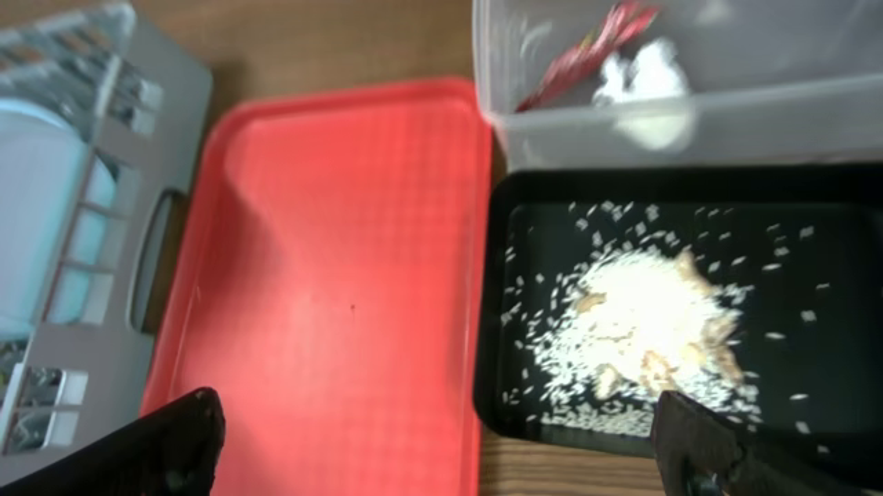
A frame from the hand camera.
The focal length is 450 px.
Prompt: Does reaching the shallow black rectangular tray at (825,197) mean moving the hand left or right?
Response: Right.

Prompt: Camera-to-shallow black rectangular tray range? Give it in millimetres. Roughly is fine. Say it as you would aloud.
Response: Two hundred ninety-eight millimetres.

